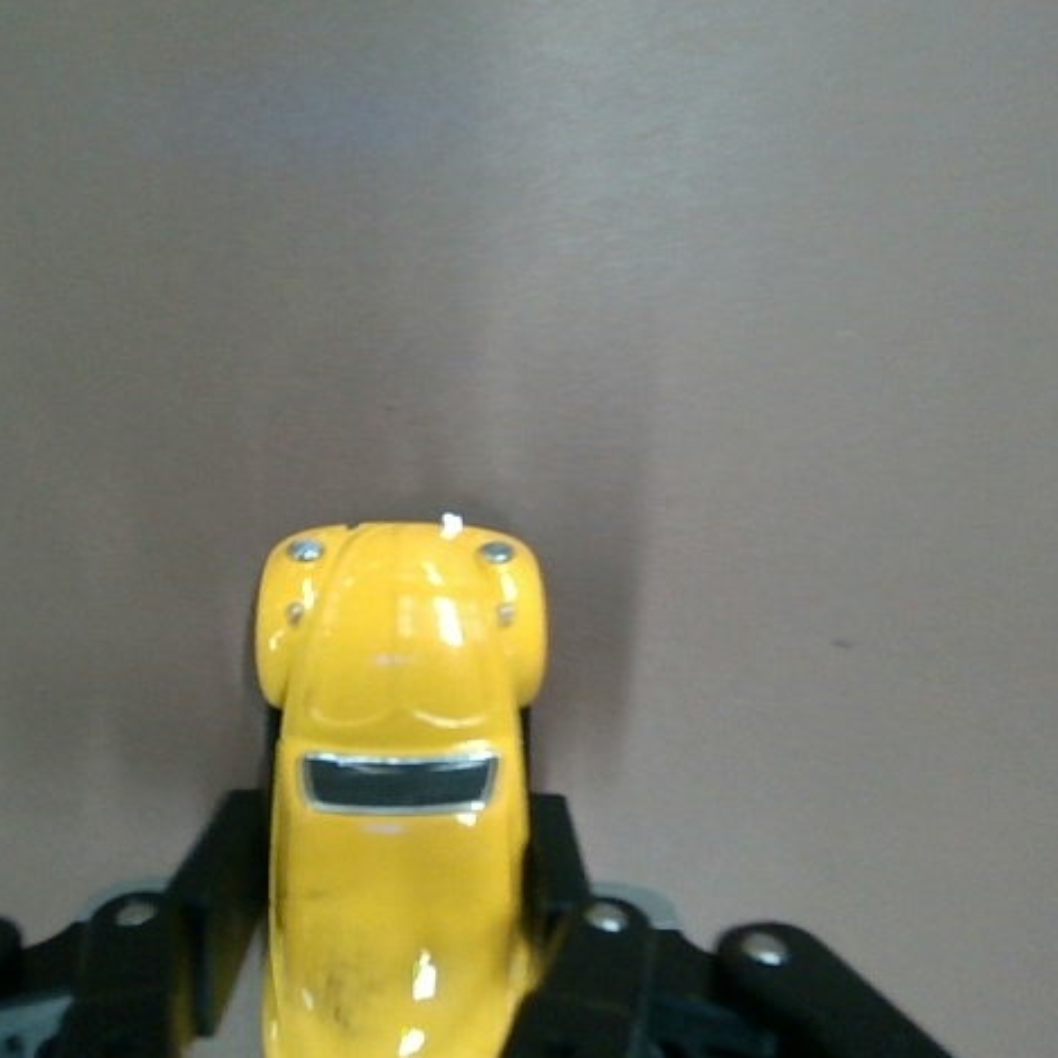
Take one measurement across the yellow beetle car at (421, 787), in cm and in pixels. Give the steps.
Actual span ≈ 3.8 cm
Edges: (274, 787), (526, 787)
Apparent span = 526 - 274 = 252 px
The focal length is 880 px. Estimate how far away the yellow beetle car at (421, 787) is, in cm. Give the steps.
Distance from the camera = focal length · actual span / apparent span = 880 · 3.8 / 252 = 13.3 cm
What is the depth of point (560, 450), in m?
0.156
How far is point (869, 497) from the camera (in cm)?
16.0
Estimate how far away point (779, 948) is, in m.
0.105
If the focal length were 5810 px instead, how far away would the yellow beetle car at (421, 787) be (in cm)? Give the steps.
Distance from the camera = focal length · actual span / apparent span = 5810 · 3.8 / 252 = 87.6 cm
